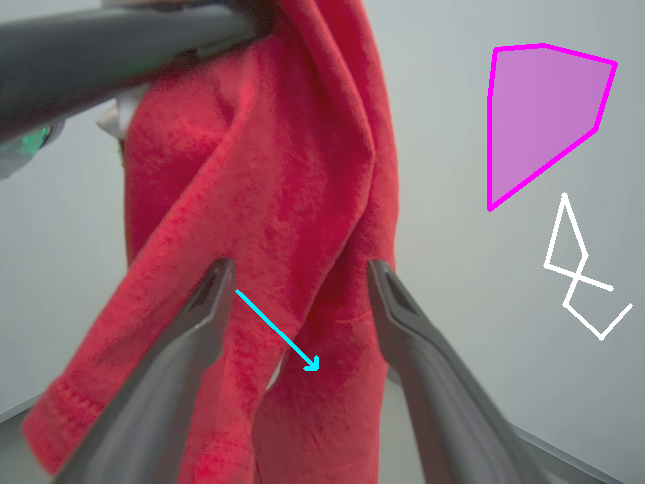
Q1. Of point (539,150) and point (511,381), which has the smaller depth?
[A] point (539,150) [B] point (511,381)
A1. A

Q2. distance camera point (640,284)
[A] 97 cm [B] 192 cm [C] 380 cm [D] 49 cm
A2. D

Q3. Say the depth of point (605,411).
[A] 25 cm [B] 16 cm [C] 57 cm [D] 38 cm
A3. C

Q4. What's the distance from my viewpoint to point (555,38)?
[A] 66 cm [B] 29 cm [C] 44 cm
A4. C

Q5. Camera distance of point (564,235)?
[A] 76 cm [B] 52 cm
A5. B

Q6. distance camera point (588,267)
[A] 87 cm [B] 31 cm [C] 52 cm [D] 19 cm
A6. C

